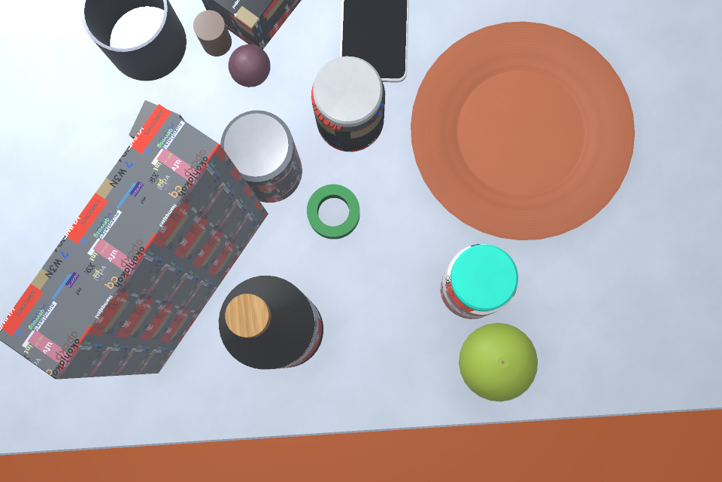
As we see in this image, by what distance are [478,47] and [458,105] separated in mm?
63

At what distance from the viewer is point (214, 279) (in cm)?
91.9

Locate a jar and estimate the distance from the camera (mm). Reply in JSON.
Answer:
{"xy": [479, 282], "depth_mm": 836}

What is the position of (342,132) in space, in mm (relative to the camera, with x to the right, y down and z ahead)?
(-17, -101, 888)

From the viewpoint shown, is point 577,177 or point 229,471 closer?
point 577,177

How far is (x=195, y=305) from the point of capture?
0.91m

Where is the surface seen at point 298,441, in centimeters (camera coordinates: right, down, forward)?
(-10.8, 34.5, 162.6)

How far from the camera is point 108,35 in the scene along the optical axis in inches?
38.60

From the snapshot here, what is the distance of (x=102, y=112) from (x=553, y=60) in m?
0.47

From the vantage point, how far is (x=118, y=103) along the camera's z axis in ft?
3.22

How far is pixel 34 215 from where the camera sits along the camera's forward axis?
968 mm

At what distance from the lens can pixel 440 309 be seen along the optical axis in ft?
3.12

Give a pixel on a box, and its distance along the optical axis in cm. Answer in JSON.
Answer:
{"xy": [138, 258], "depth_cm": 64.6}

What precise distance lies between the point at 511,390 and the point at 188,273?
12.55 inches

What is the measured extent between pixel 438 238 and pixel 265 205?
0.592 feet

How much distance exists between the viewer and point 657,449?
1618 millimetres

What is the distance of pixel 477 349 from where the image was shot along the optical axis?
885 millimetres

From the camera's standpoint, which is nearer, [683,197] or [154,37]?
[154,37]

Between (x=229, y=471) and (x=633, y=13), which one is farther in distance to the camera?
(x=229, y=471)
